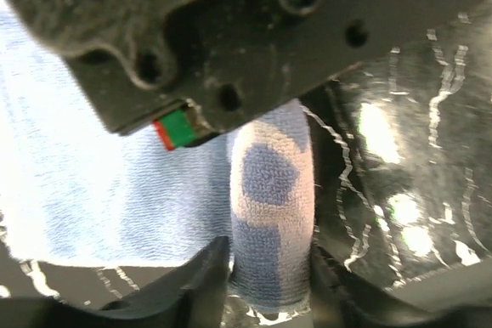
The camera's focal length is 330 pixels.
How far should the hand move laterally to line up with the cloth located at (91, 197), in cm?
Left: 8.7 cm
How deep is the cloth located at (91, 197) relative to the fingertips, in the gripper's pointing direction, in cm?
About 2.5 cm
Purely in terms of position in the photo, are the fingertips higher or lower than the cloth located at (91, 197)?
Lower
